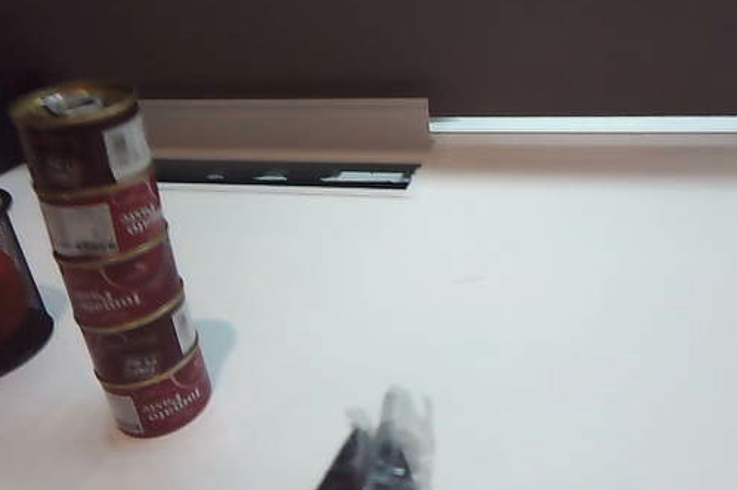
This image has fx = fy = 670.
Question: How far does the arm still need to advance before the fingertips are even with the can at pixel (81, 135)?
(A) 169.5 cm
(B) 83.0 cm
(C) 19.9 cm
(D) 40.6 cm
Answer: C

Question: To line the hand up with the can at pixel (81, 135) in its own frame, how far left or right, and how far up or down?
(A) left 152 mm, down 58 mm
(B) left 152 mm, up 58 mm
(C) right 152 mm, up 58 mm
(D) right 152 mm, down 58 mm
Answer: A

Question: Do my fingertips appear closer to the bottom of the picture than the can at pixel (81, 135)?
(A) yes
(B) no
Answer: A

